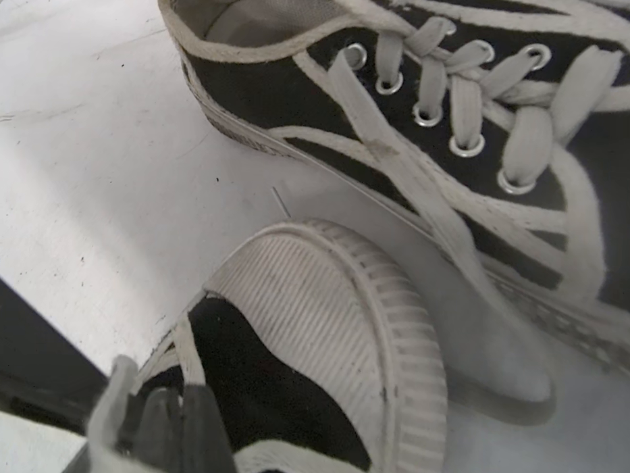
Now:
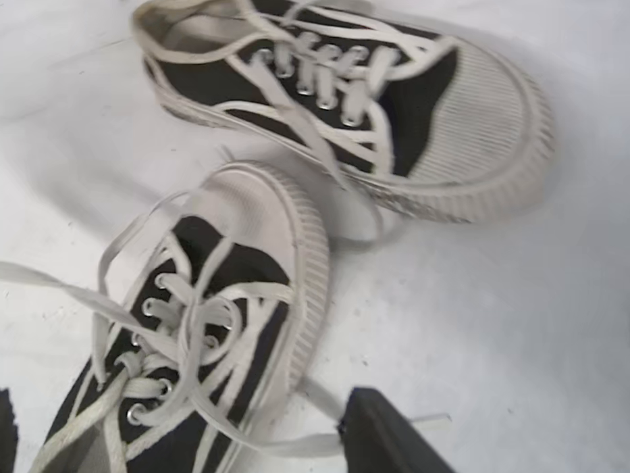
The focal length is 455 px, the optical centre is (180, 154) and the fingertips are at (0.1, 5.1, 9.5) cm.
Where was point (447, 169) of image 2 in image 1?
out of view
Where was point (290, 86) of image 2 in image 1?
[398, 110]
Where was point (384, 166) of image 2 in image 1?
[584, 283]
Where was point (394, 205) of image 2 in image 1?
[594, 351]
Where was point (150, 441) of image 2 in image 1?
out of view
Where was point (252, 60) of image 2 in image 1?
[335, 62]
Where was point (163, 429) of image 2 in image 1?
out of view
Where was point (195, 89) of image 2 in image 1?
[242, 101]
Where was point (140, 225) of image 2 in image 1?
[160, 283]
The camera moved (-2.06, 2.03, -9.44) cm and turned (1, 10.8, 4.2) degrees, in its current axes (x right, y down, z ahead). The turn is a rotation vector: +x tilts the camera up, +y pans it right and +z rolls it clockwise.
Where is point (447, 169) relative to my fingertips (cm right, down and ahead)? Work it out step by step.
Match in image 1: out of view, so can't triangulate
Depth by eye: about 21.1 cm
Right of the camera = (x - centre x) * depth / focal length = (447 - 180) * 21.1 / 455 = 12.4 cm
Down from the camera = (y - centre y) * depth / focal length = (169 - 154) * 21.1 / 455 = 0.7 cm
Offset = (right, down, depth) - fingertips = (12.4, 0.7, 21.1) - (0.1, 5.1, 9.5) = (12.3, -4.4, 11.6) cm
If I closed now, would that point be between the fingertips? no
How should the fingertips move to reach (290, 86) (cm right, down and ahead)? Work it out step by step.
Match in image 1: (398, 110)
Lens distortion: small, but non-square pixels can throw off triangulation
Depth by eye: about 25.2 cm
Right of the camera: about 6.1 cm
Down from the camera: about -3.5 cm
Offset = (right, down, depth) - fingertips = (6.1, -3.5, 25.2) - (0.1, 5.1, 9.5) = (6.0, -8.6, 15.7) cm
If I closed now, would that point be between the fingertips? no
